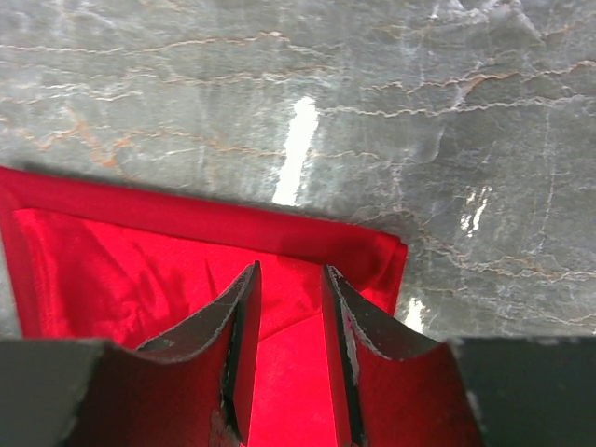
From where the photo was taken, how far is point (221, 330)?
0.084 metres

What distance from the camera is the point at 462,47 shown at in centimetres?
12.7

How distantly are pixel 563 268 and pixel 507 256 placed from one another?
19 millimetres

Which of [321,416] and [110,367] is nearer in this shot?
[110,367]

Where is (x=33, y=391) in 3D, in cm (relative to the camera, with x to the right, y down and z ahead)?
(-2.3, 1.5, 3.2)

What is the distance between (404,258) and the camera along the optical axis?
154mm

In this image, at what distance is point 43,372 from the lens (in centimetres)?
3.3

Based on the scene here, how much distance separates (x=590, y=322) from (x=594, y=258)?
26 mm

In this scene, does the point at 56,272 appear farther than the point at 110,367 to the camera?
Yes

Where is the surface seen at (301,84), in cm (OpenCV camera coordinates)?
(0.2, -5.7, 15.0)

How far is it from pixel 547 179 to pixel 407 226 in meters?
0.052

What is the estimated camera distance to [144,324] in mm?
221

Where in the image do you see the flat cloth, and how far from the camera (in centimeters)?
[139,270], 20.9 centimeters

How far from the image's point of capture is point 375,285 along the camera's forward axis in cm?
16.1

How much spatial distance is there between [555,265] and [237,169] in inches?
5.37

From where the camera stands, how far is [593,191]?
0.126 meters

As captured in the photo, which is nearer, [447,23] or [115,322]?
[447,23]

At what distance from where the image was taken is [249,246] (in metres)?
0.181
